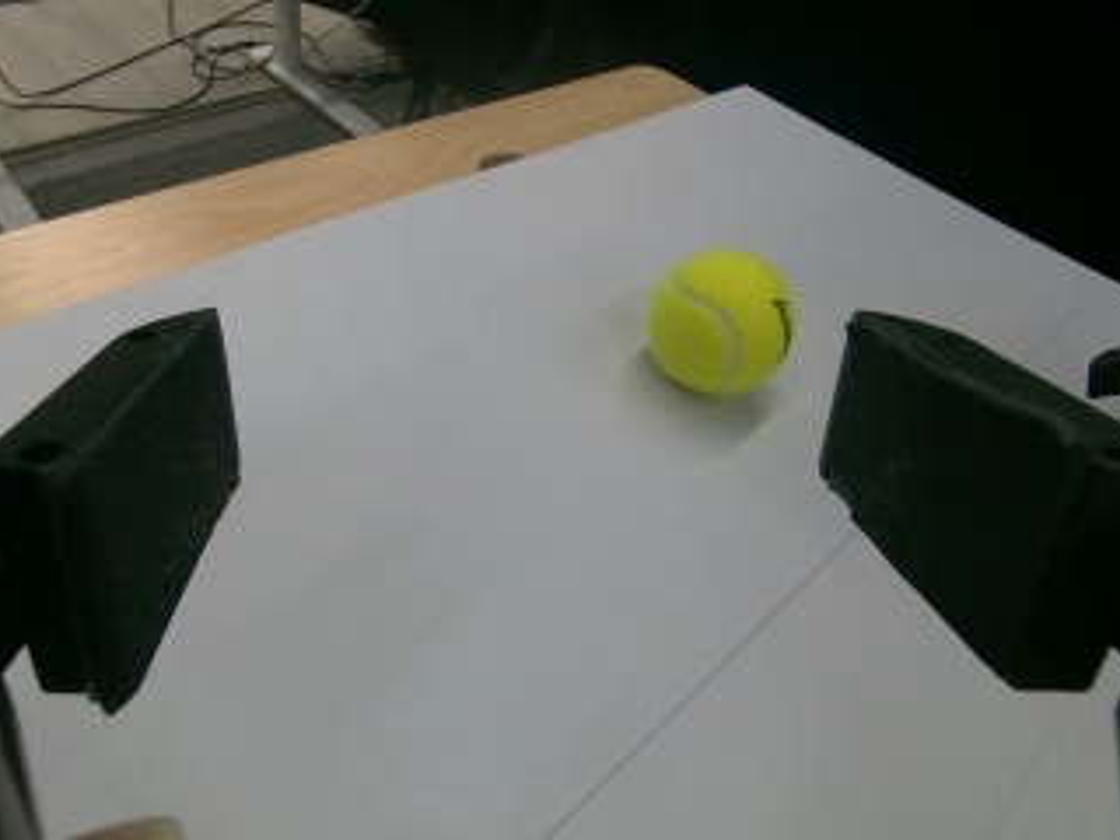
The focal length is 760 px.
- How far into the scene is the tennis ball, counting from the camera in cm? Return JSON.
- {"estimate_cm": 33}
- Give me the width of the tennis ball, please. (Unit: cm) Return JSON.
- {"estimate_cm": 6}
